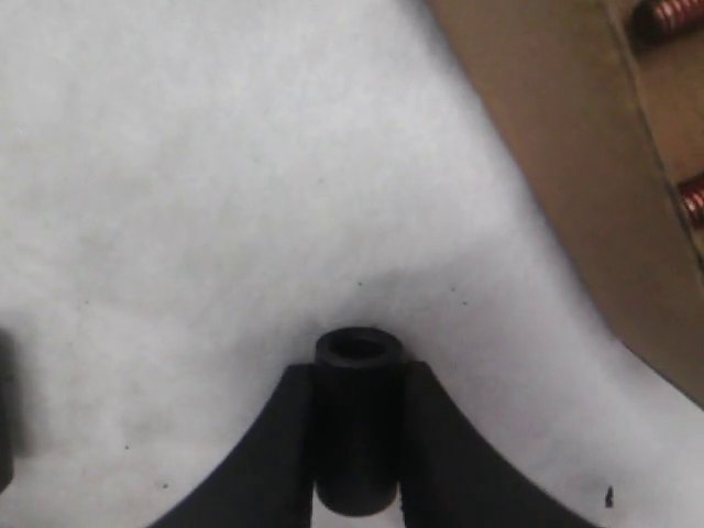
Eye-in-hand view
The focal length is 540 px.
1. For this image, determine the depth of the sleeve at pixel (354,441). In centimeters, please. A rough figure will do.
10
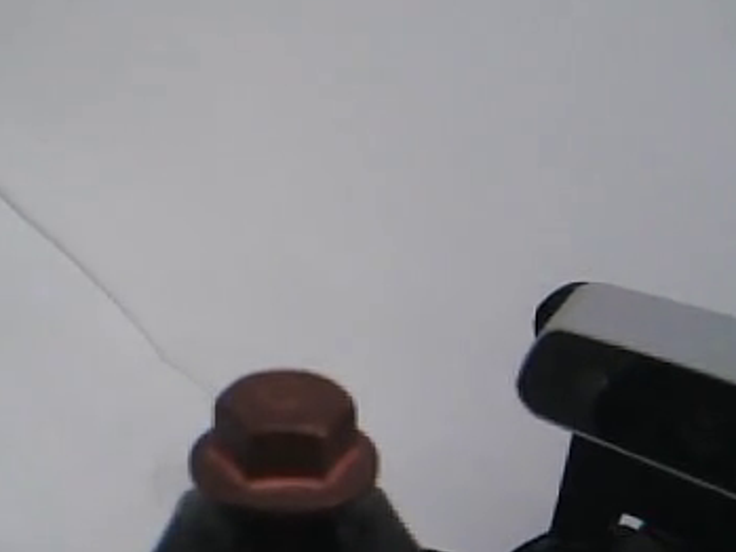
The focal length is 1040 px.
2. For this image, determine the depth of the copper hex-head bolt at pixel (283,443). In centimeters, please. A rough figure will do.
10
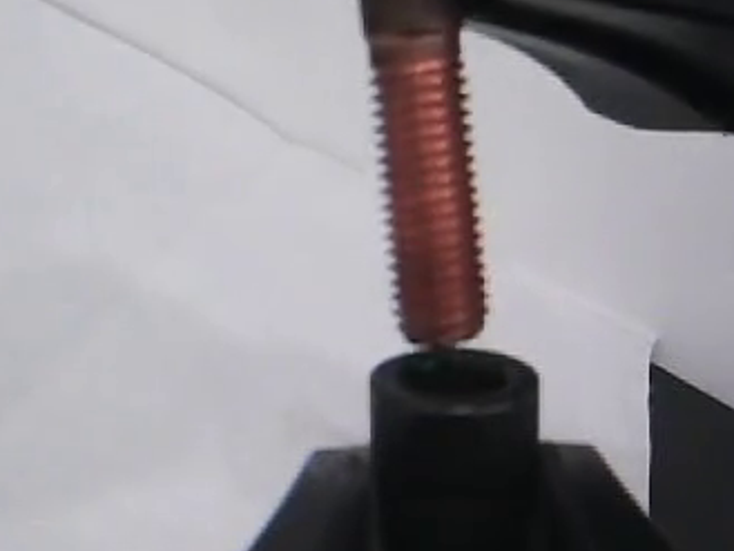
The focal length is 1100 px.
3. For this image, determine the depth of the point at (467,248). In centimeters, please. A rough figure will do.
11
